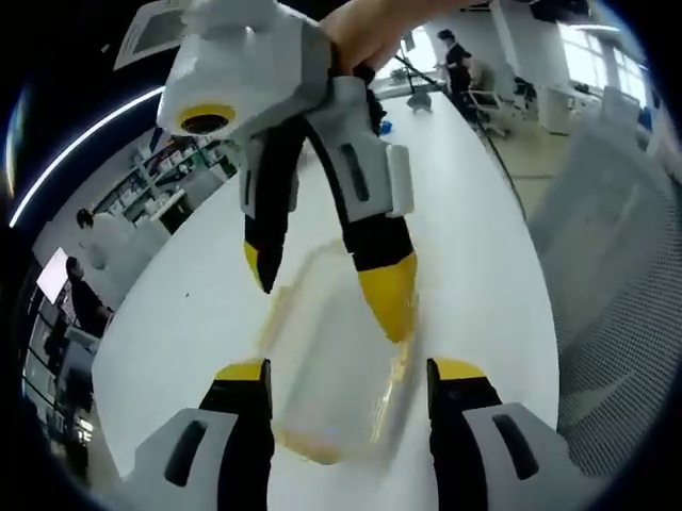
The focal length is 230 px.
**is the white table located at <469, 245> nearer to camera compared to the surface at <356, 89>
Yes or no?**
no

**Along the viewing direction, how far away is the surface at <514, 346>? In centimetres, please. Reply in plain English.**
From the viewpoint of this photo, the surface at <514, 346> is 15.0 centimetres away.

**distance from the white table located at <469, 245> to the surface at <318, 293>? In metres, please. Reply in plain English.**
Measured point to point, the white table located at <469, 245> and the surface at <318, 293> are 0.197 metres apart.

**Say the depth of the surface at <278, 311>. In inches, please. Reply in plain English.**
The distance from the camera to the surface at <278, 311> is 10.8 inches.

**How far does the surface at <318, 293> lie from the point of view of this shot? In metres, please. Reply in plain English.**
In camera coordinates, the surface at <318, 293> has a depth of 0.276 metres.

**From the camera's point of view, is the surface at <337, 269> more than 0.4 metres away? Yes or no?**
no

